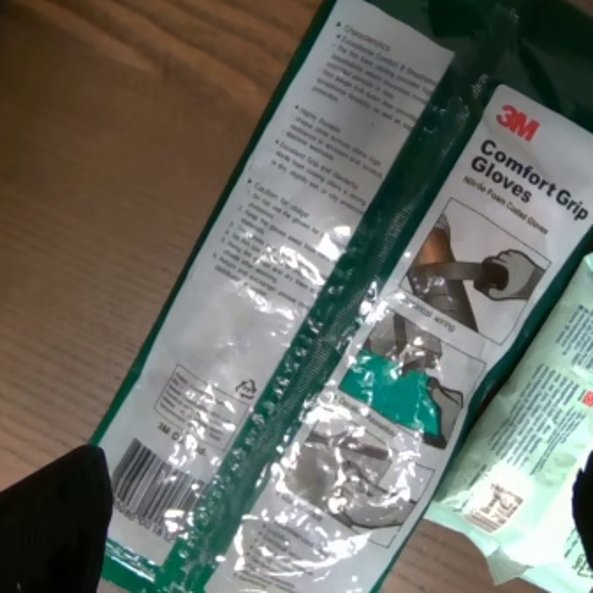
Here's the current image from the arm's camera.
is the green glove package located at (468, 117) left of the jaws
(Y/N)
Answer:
N
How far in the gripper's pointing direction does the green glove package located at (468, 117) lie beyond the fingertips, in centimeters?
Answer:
14 cm
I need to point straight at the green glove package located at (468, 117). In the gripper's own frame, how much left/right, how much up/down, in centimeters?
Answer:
5 cm to the right and 3 cm up
